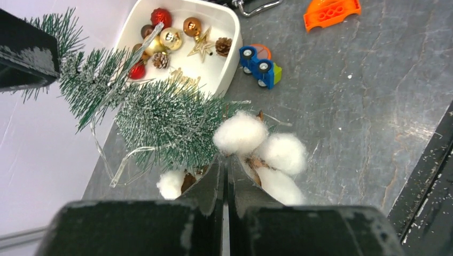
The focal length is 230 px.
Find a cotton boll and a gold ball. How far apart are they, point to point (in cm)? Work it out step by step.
Cotton boll: at (282, 150), depth: about 16.2 cm
Gold ball: at (172, 41), depth: about 58.4 cm
Gap in the image plane: about 30.0 cm
Depth gap = 58.4 - 16.2 = 42.2 cm
Distance = sqrt(gap in the image plane^2 + depth gap^2) = sqrt(30.0^2 + 42.2^2) = 51.8 cm
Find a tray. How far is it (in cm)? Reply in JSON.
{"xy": [219, 20], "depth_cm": 52.5}
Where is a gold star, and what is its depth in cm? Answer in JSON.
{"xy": [203, 44], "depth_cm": 57.9}
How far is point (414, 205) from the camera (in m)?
0.36
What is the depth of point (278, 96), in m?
0.48
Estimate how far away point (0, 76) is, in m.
0.10
